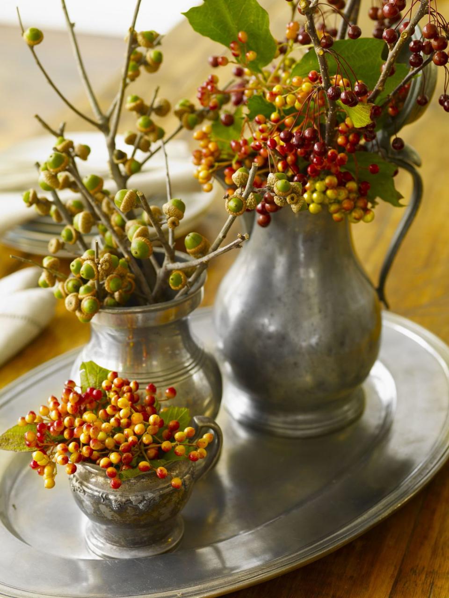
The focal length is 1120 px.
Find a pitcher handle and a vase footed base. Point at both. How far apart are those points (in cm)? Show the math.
Pitcher handle: at (401, 224), depth ≈ 88.7 cm
Vase footed base: at (293, 420), depth ≈ 87.1 cm
Difference in the image plane ≈ 17.5 cm
Depth difference = 88.7 - 87.1 = 1.6 cm
Total distance = √(difference in the image plane² + depth difference²) = √(17.5² + 1.6²) = 17.6 cm
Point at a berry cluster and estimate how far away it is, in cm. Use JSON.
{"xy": [109, 432], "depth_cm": 71.6}
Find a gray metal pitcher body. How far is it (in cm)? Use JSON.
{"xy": [297, 326], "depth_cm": 82.9}
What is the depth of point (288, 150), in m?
0.737
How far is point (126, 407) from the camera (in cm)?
72.0
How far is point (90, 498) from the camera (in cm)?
71.9
